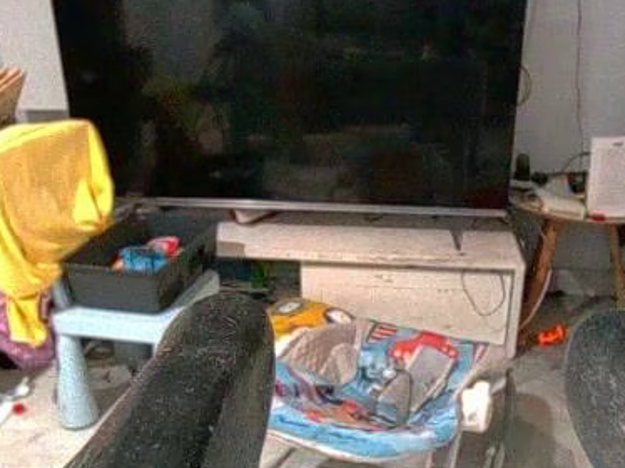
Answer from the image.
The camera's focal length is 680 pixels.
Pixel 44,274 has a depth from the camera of 1.310 m.
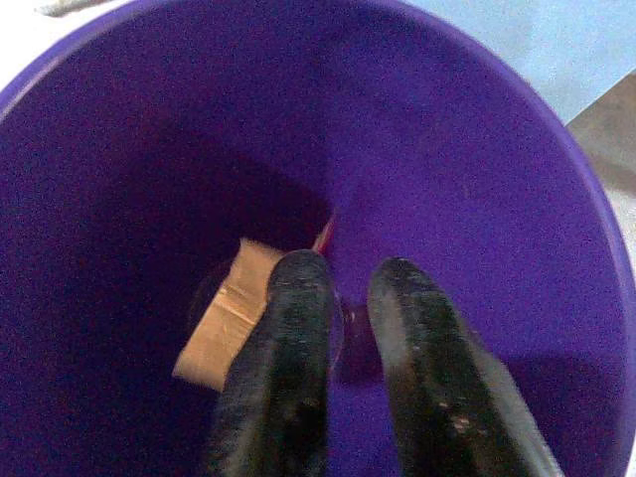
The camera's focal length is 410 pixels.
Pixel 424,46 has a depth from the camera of 0.187 m.
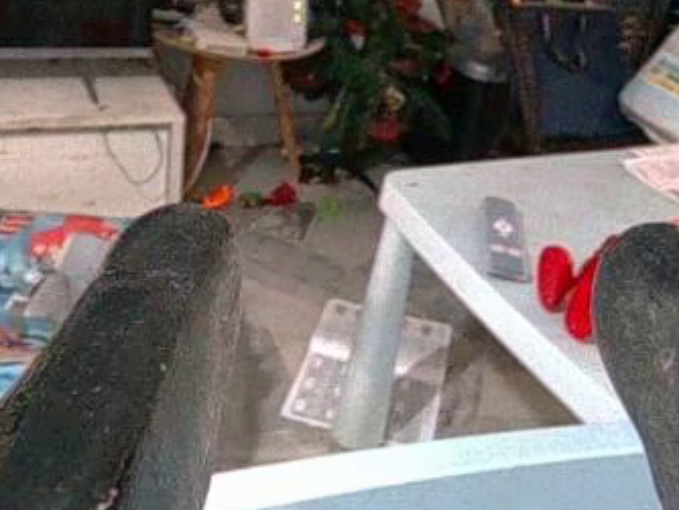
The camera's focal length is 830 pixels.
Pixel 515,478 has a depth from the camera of 0.405 m.
